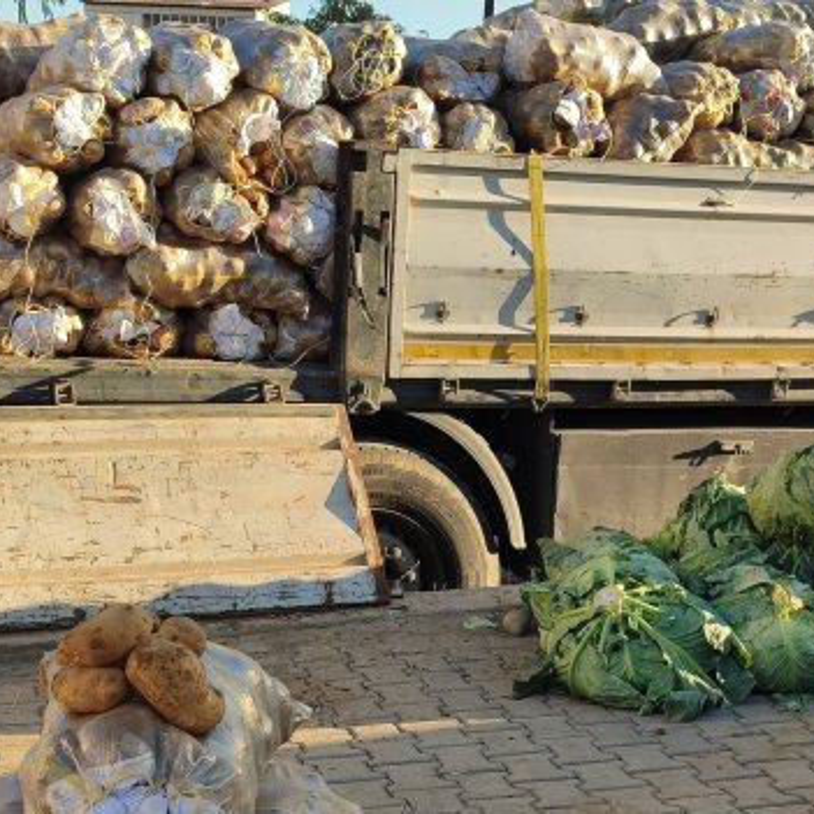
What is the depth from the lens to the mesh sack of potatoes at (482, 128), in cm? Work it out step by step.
Opposite edges: (442, 138), (513, 138)
Actual span across the view ≈ 31.7 cm
Span in the image = 513 − 442 = 71 px
Focal length ≈ 1550 px
Depth = focal length × actual span ÷ span in the image = 1550 × 31.7 ÷ 71 = 692.0 cm
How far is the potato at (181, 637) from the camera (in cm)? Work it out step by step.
Opposite edges: (156, 625), (206, 647)
Actual span across the view ≈ 12.9 cm
Span in the image = √((206 − 156)² + (647 − 625)²) = 55 px
Depth = focal length × actual span ÷ span in the image = 1550 × 12.9 ÷ 55 = 363.5 cm
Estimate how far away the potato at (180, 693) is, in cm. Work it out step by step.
Opposite edges: (137, 647), (219, 724)
Actual span across the view ≈ 24.4 cm
Span in the image = √((219 − 137)² + (724 − 647)²) = 112 px
Depth = focal length × actual span ÷ span in the image = 1550 × 24.4 ÷ 112 = 337.7 cm
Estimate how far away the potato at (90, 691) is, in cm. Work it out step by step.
Opposite edges: (49, 689), (131, 689)
Actual span across the view ≈ 17.8 cm
Span in the image = 131 − 49 = 82 px
Depth = focal length × actual span ÷ span in the image = 1550 × 17.8 ÷ 82 = 336.5 cm
